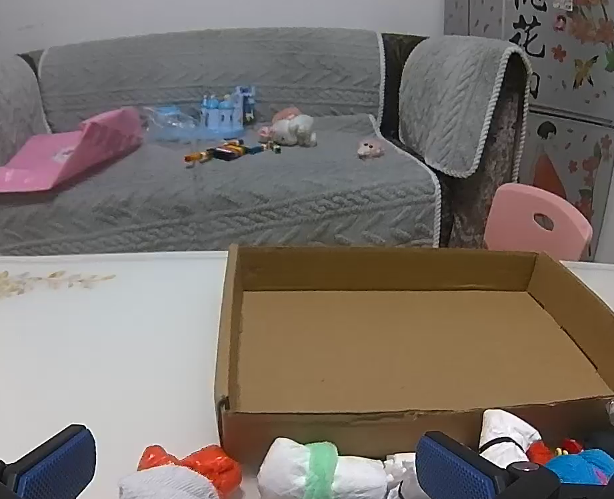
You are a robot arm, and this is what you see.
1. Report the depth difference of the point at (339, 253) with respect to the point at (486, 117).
-639mm
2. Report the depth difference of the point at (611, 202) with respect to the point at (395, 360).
1083mm
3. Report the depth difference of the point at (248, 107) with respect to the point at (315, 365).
1158mm
